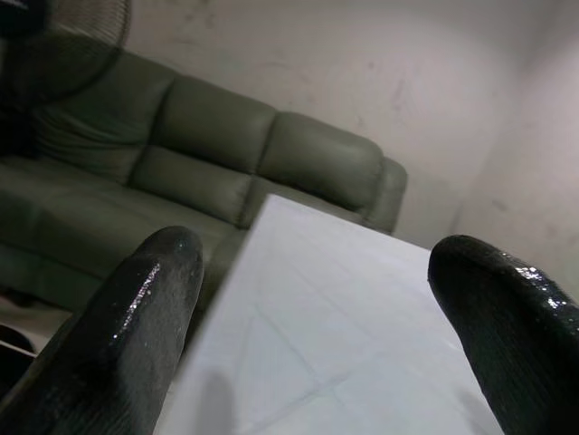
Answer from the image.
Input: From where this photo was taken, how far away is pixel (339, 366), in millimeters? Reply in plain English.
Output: Pixel (339, 366) has a depth from the camera of 316 mm.
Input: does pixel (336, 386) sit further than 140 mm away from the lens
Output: Yes
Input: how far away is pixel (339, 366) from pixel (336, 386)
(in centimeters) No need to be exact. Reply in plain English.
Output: The estimated distance from pixel (339, 366) to pixel (336, 386) is 3 cm.
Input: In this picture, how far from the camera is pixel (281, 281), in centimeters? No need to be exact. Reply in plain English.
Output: The z-distance from the camera to pixel (281, 281) is 44 cm.
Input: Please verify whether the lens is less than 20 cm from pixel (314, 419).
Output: No
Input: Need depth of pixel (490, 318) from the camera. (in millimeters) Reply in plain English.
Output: From where the picture was taken, pixel (490, 318) is about 75 mm away.
